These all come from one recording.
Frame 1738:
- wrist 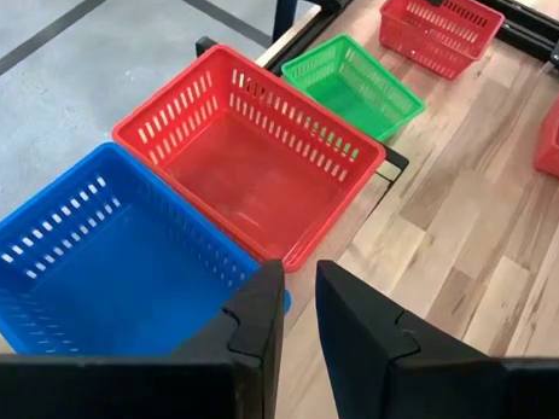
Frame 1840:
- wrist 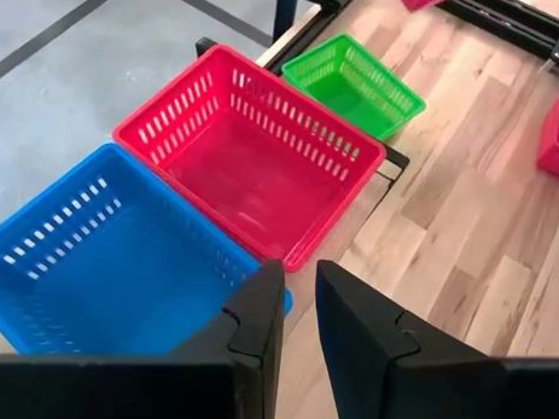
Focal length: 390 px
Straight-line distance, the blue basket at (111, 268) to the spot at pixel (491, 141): 504 millimeters.
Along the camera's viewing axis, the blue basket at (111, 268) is 264 millimeters out.
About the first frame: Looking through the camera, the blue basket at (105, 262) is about 265 millimeters away.
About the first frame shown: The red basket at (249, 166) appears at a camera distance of 313 millimeters.
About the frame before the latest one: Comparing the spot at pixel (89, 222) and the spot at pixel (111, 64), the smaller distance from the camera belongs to the spot at pixel (89, 222).
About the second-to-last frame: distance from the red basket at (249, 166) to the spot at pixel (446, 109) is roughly 371 millimeters
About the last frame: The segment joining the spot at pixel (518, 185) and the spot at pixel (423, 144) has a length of 131 millimeters.
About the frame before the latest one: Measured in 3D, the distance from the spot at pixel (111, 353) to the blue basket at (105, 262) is 60 millimeters.
